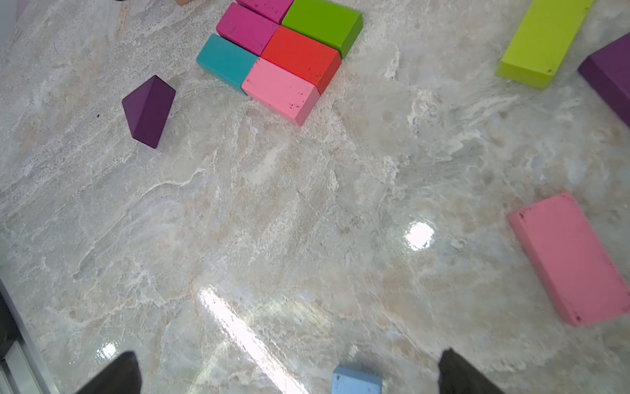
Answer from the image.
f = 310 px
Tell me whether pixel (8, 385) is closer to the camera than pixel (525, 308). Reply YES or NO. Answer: NO
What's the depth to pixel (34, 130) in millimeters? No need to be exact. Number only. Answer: 342
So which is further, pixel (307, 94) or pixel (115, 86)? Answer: pixel (115, 86)
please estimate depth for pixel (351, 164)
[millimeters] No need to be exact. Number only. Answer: 228
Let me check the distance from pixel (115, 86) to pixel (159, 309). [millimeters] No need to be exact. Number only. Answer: 229
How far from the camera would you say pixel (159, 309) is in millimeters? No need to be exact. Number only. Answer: 249
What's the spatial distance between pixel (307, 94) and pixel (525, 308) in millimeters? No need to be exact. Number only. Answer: 189
